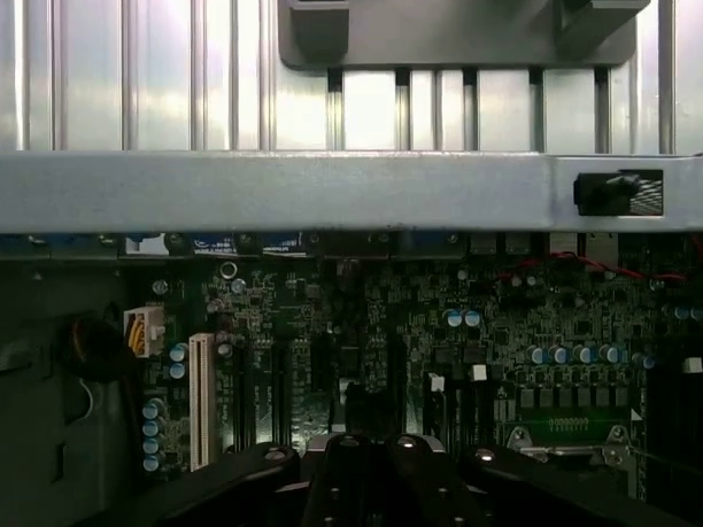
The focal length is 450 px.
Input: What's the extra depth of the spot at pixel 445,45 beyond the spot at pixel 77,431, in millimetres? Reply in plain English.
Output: Along the depth axis, the spot at pixel 445,45 lies beyond the spot at pixel 77,431 by 68 mm.
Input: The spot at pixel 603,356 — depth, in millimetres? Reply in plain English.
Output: The camera sees the spot at pixel 603,356 at a depth of 244 mm.
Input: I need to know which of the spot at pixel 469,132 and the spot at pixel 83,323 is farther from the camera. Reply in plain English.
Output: Between the spot at pixel 83,323 and the spot at pixel 469,132, the one that lies farther from the camera is the spot at pixel 469,132.
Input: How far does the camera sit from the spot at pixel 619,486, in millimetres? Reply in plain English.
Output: Along the camera's viewing axis, the spot at pixel 619,486 is 246 mm out.
